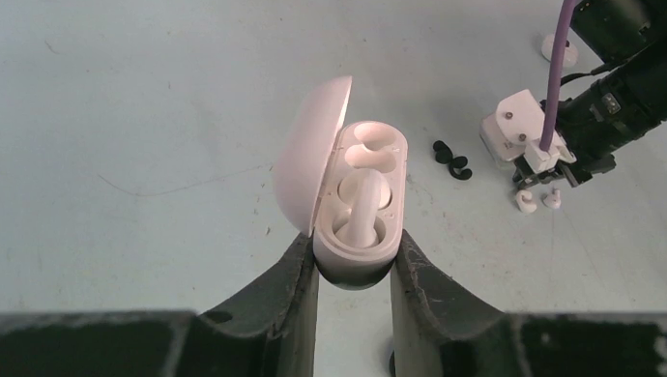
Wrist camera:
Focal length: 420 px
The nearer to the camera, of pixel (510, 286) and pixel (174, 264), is pixel (174, 264).
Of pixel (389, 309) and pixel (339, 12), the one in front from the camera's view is pixel (389, 309).
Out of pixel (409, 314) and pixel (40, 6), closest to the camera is pixel (409, 314).
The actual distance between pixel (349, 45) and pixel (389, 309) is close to 30.5 cm.
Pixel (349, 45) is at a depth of 48.9 cm.
